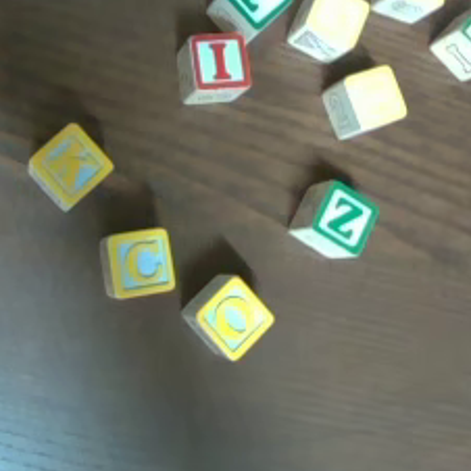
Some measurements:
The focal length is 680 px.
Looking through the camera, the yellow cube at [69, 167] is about 0.32 metres away.
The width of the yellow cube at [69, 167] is 0.03 metres.
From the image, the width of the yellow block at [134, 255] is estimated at 0.03 metres.
